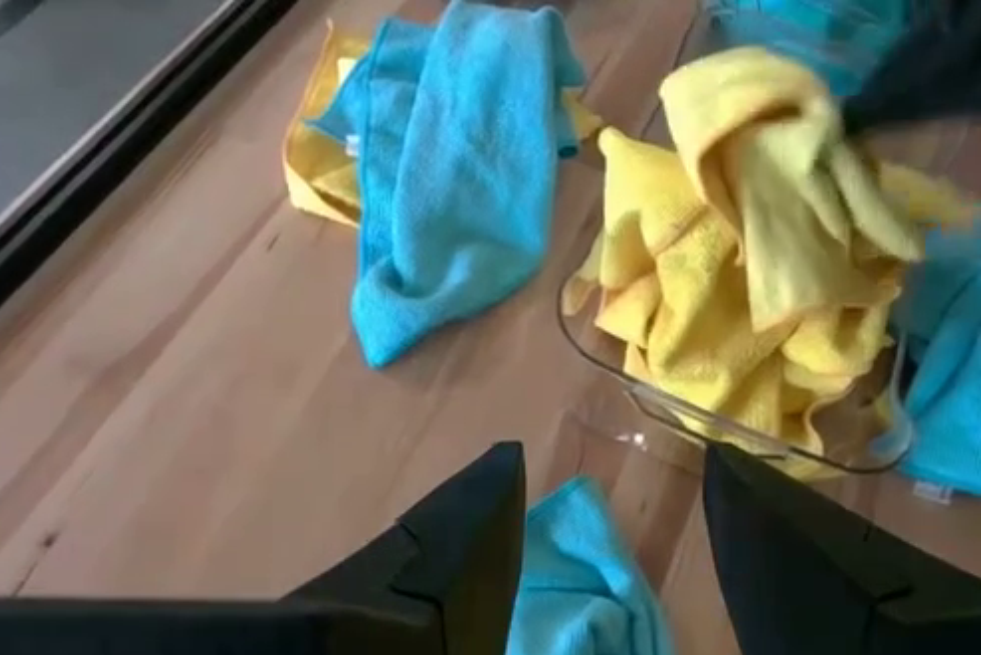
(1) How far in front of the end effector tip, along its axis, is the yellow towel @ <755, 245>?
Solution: 20.7cm.
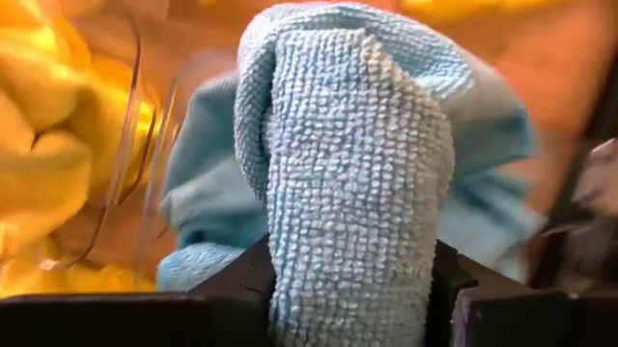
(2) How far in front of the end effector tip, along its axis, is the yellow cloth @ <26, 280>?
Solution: 14.2cm.
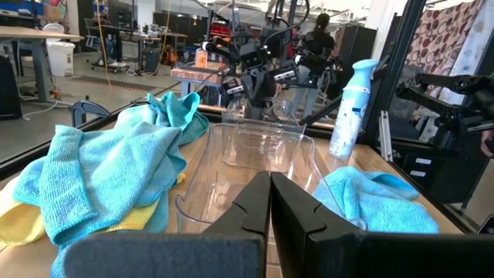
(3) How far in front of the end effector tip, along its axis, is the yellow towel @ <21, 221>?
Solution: 12.7cm.
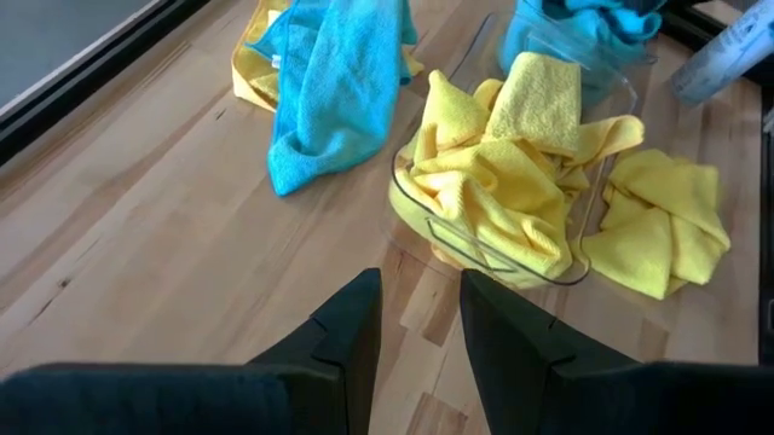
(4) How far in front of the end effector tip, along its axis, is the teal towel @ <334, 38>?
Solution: 35.1cm.
